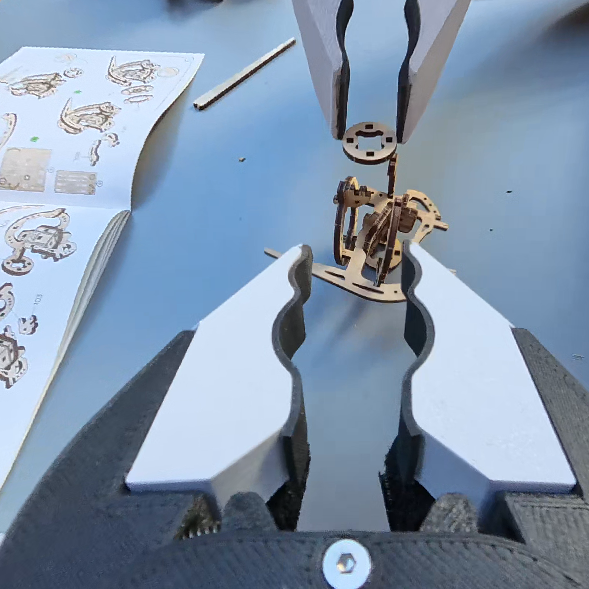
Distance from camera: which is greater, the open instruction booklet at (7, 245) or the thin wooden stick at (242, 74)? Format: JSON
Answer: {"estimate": "thin wooden stick"}
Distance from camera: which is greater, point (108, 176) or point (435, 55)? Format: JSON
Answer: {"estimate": "point (108, 176)"}
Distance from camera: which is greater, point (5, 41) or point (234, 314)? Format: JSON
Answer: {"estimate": "point (5, 41)"}
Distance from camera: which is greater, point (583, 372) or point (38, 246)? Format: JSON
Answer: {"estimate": "point (38, 246)"}
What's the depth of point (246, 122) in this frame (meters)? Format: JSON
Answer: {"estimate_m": 0.269}
